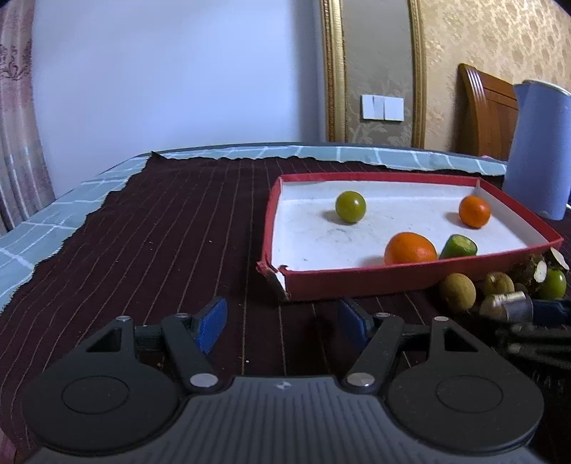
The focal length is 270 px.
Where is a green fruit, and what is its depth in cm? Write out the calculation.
Position in the image: (349, 205)
Opposite edges: (350, 191), (350, 223)
Apparent size = 223 - 191 = 32 px
Actual size ≈ 3.4 cm
Depth = focal length * actual size / apparent size = 270 * 3.4 / 32 = 28.7 cm
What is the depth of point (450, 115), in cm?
89.6
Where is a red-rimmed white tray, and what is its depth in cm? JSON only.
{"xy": [314, 256], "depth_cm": 23.3}
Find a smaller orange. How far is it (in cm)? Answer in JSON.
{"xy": [474, 210], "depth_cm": 24.7}
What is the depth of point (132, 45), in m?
0.694
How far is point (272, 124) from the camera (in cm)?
91.7
